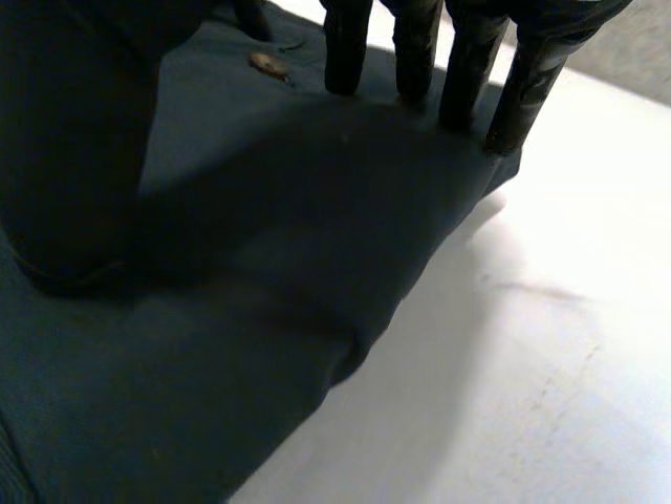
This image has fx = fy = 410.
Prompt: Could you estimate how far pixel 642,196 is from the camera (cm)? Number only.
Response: 28.1

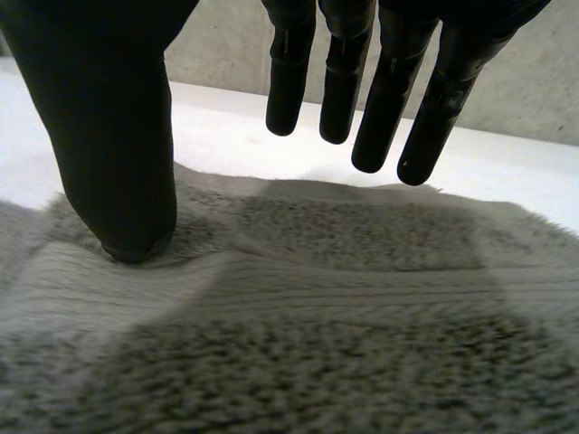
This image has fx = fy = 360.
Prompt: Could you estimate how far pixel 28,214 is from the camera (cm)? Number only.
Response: 15.5

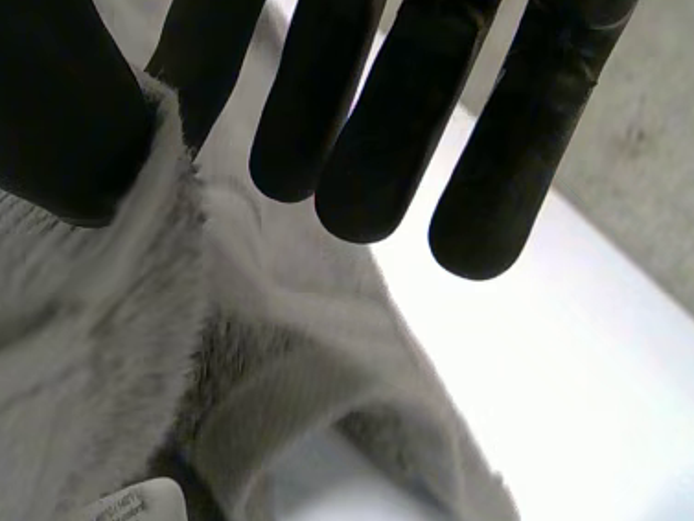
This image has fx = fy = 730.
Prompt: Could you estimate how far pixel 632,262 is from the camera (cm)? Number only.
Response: 64.0

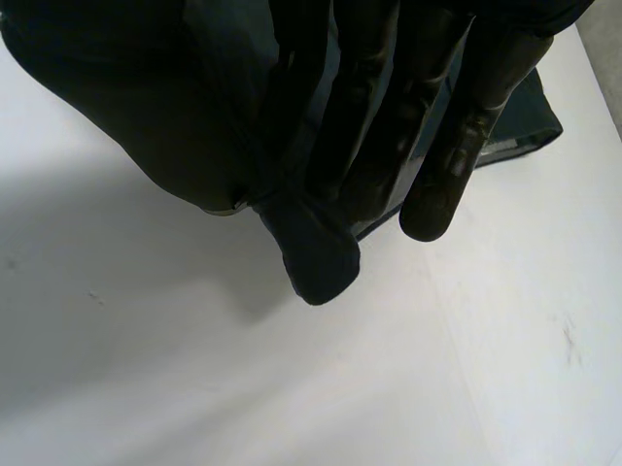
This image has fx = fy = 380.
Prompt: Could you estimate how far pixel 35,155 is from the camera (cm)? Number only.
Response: 15.8

